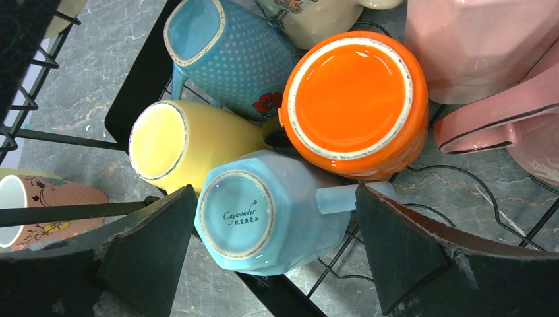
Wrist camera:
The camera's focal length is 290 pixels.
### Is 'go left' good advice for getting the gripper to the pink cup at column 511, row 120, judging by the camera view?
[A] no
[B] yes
[A]

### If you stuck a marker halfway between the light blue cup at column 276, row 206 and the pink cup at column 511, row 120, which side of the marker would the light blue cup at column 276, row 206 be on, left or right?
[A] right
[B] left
[B]

